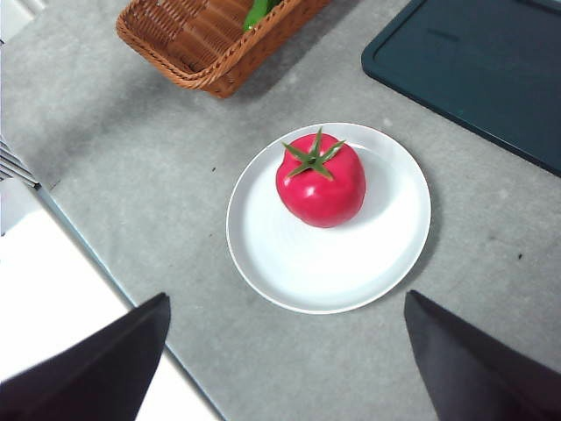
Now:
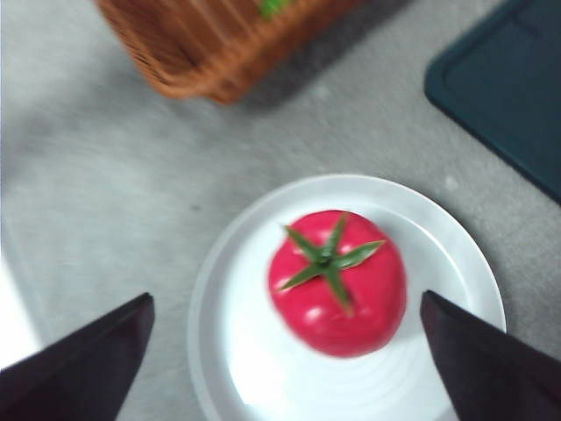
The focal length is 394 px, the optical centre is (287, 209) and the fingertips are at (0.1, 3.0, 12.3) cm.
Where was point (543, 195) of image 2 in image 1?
[446, 119]
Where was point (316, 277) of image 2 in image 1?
[307, 169]
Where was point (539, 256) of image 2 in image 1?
[447, 155]
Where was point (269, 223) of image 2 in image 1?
[270, 166]
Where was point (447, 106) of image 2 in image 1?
[378, 74]
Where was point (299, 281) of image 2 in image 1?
[297, 172]
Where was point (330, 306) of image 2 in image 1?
[319, 182]
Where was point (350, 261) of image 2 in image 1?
[327, 156]
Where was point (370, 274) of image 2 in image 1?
[340, 161]
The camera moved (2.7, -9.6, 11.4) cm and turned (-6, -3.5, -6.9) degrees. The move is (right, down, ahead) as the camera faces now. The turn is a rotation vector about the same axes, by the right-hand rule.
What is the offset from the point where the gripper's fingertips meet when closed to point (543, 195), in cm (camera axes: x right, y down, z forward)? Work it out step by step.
Same point in image 1: (446, 119)
Lens distortion: small
With the camera's turn undone = (446, 119) rotated by (6, 3.5, 6.9) degrees = (493, 94)
Shift in y = 94 - 195 = -101 px
Pixels from centre = 94 - 209 = -115 px
Depth = (focal length · move down - pixels from centre · move ahead) / shift = (394 · (-9.6) - (-115) · 11.4) / (-101) = (-3782.4 - (-1311)) / (-101) = -2471.4 / (-101) = 24.5 cm
Right of the camera = (x - centre x) · depth / focal length = (543 - 287) · 24.5 / 394 = 15.9 cm
Down from the camera = (y - centre y) · depth / focal length = (195 - 209) · 24.5 / 394 = -0.9 cm
Offset = (right, down, depth) - fingertips = (15.9, -0.9, 24.5) - (0.1, 3.0, 12.3) = (15.8, -3.9, 12.2) cm
Is that point where the fingertips would close? no
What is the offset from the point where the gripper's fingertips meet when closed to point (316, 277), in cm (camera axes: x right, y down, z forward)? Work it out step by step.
Same point in image 1: (307, 169)
Lens distortion: small
With the camera's turn undone = (307, 169) rotated by (6, 3.5, 6.9) degrees = (339, 131)
Shift in y = 131 - 277 = -146 px
Pixels from centre = 131 - 209 = -78 px
Depth = (focal length · move down - pixels from centre · move ahead) / shift = (394 · (-9.6) - (-78) · 11.4) / (-146) = (-3782.4 - (-889.2)) / (-146) = -2893.2 / (-146) = 19.8 cm
Right of the camera = (x - centre x) · depth / focal length = (316 - 287) · 19.8 / 394 = 1.5 cm
Down from the camera = (y - centre y) · depth / focal length = (277 - 209) · 19.8 / 394 = 3.4 cm
Offset = (right, down, depth) - fingertips = (1.5, 3.4, 19.8) - (0.1, 3.0, 12.3) = (1.4, 0.4, 7.5) cm
Is that point where the fingertips would close? no
